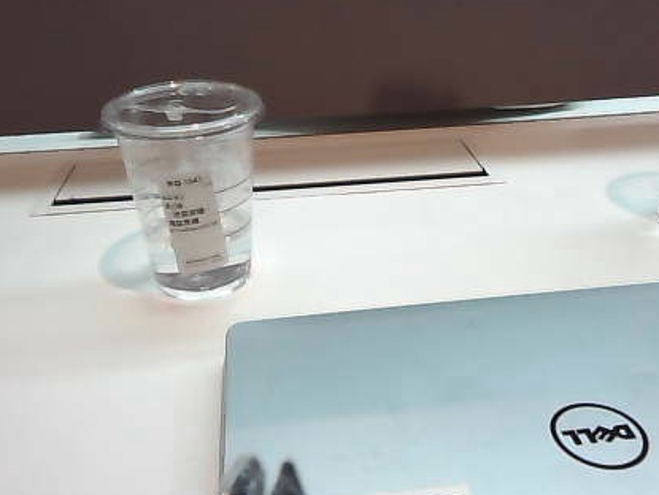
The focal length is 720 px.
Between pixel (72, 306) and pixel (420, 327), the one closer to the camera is pixel (420, 327).
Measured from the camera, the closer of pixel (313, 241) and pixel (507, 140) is pixel (313, 241).
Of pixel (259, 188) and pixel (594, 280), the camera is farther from pixel (259, 188).
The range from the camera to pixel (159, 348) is four hundred twenty-three millimetres.
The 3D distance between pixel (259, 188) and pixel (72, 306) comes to two hundred nine millimetres.
